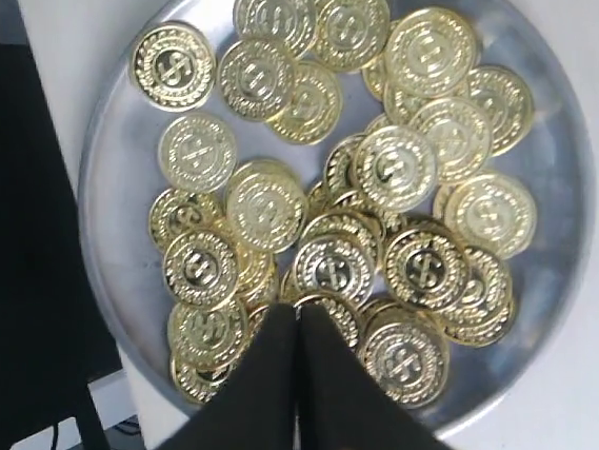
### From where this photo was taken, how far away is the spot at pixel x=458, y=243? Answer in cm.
The camera is 20.8 centimeters from the spot at pixel x=458, y=243.

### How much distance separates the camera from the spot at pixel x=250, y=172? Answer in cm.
22.1 centimeters from the camera.

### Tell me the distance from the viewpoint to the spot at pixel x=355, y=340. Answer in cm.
I'd estimate 21.1 centimeters.

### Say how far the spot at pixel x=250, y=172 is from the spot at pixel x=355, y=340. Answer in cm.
Approximately 8.2 centimeters.

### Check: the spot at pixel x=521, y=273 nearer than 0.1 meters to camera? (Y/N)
N

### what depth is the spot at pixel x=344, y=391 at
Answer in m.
Estimated at 0.082 meters.

